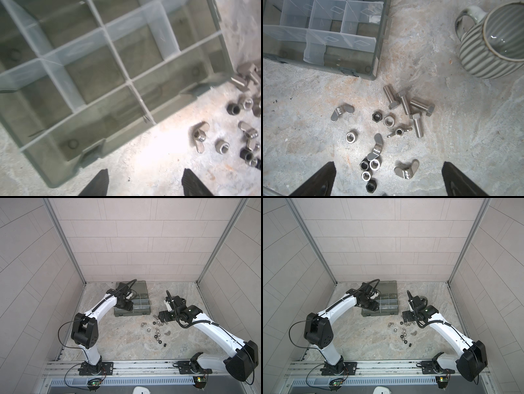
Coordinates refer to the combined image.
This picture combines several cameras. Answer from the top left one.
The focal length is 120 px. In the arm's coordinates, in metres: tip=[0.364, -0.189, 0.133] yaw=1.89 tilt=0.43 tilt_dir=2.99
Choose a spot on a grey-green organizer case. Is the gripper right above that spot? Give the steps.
Grey-green organizer case: pixel (90, 67)
Going straight down, the gripper lands at: (130, 130)
Gap right in the picture ≈ -0.061 m
Gap up in the picture ≈ 0.096 m
Picture right, in the arm's axes = (cos(yaw), sin(yaw)) = (cos(1.89), sin(1.89)) = (-0.314, 0.949)
Picture up, in the arm's axes = (-sin(yaw), cos(yaw)) = (-0.949, -0.314)
Move = gap right × picture right + gap up × picture up = -0.061 × (-0.314, 0.949) + 0.096 × (-0.949, -0.314) = (-0.072, -0.088) m
Goal = tip + move = (0.364, -0.189) + (-0.072, -0.088) = (0.292, -0.277) m
Distance to move = √((-0.072)² + (-0.088)²) = 0.114 m
Lined up (within 0.02 m)? 0.114 ≥ 0.02, so no
